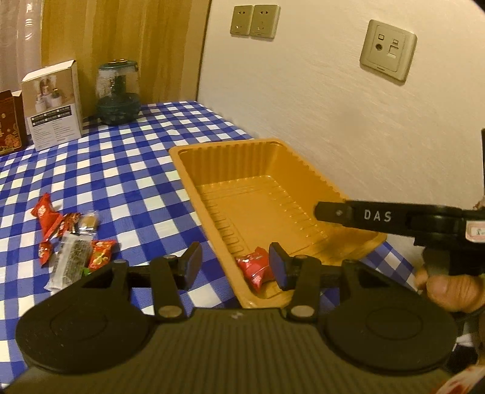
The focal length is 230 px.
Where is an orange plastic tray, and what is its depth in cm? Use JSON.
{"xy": [258, 158], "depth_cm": 40.4}
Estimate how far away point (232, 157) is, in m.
0.379
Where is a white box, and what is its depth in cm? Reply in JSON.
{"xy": [52, 102], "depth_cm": 35.0}
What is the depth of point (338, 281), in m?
0.085
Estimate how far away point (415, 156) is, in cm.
25.8
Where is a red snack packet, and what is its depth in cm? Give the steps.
Pixel: (254, 268)
Edges: (249, 253), (266, 282)
Span in pixels = sqrt((266 - 249)^2 + (282 - 253)^2) = 34 px
Real span ≈ 3.6 cm
Distance from the camera = focal length * real span / span in pixels = 230 * 3.6 / 34 = 24.4 cm
